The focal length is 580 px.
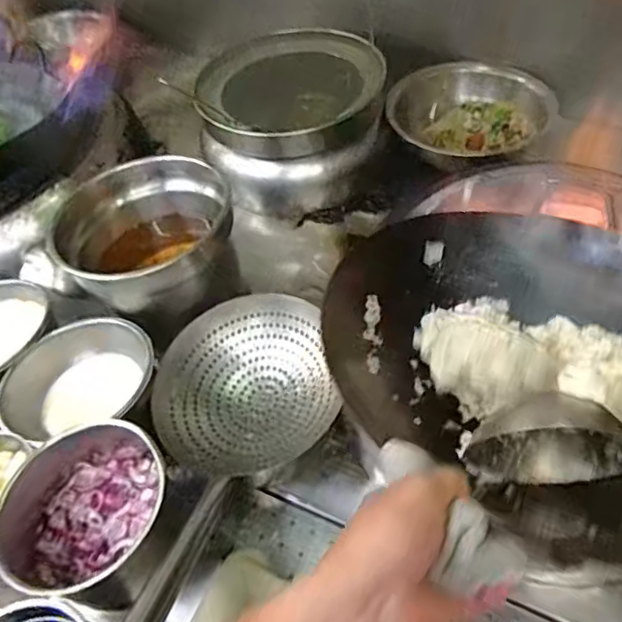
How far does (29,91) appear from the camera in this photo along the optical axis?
1163mm

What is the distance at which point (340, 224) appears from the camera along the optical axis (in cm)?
101.2

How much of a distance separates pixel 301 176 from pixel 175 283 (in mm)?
338

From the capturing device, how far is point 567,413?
1.476 feet

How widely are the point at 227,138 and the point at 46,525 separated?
641mm

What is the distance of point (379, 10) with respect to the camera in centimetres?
94.4

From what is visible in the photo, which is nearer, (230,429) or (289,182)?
(230,429)

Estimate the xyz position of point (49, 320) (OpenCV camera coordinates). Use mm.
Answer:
(-343, 6, 810)

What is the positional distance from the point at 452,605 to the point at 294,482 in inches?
16.25

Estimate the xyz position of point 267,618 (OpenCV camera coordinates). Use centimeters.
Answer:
(-2.0, 15.0, 31.3)

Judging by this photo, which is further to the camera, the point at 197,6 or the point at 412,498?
the point at 197,6

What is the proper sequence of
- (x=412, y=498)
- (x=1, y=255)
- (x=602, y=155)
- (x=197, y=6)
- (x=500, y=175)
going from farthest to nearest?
(x=197, y=6) > (x=1, y=255) > (x=500, y=175) > (x=602, y=155) > (x=412, y=498)

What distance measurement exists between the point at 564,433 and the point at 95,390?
577 millimetres

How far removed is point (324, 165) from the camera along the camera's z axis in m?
0.985

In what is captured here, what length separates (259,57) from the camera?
3.345 ft

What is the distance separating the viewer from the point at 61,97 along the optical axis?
101.0 centimetres

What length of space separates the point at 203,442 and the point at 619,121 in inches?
25.18

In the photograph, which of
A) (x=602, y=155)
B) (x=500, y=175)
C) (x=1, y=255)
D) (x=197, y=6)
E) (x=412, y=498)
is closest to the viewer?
(x=412, y=498)

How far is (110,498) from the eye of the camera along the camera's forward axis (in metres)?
0.682

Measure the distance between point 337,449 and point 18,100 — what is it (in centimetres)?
93.5

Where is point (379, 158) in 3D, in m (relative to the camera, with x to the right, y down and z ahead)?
(0.127, -0.286, 1.043)

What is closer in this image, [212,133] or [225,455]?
[225,455]

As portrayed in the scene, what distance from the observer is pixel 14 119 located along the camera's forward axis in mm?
1141
